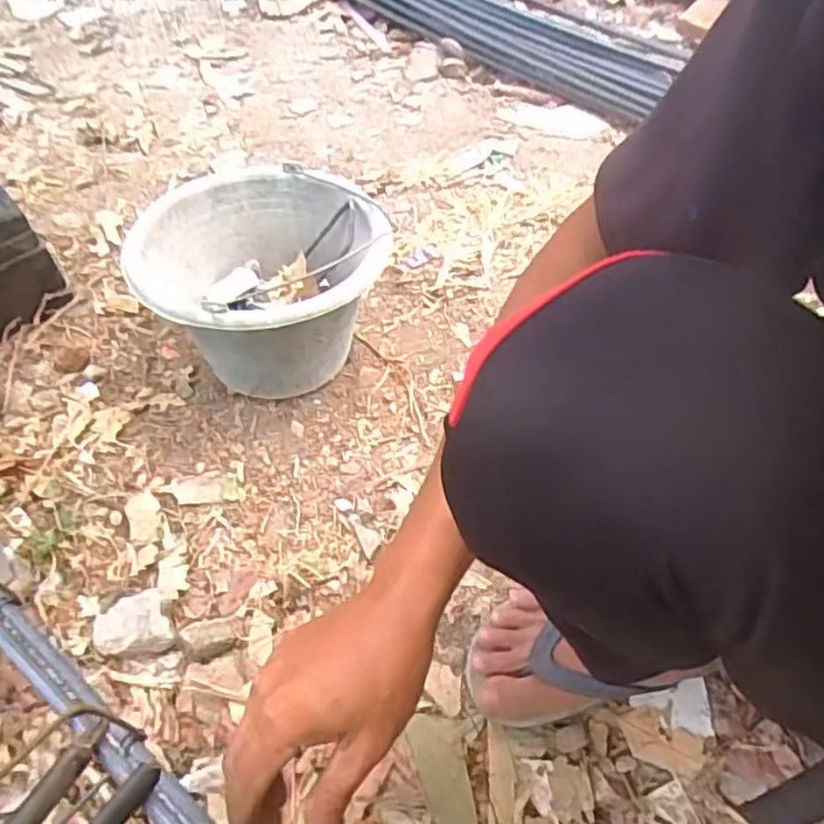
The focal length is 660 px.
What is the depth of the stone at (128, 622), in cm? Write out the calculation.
Edge pixels: (92, 634), (174, 634)
Actual size ≈ 7.2 cm
Apparent size = 174 - 92 = 82 px
Depth = focal length · actual size / apparent size = 660 · 7.2 / 82 = 58.0 cm
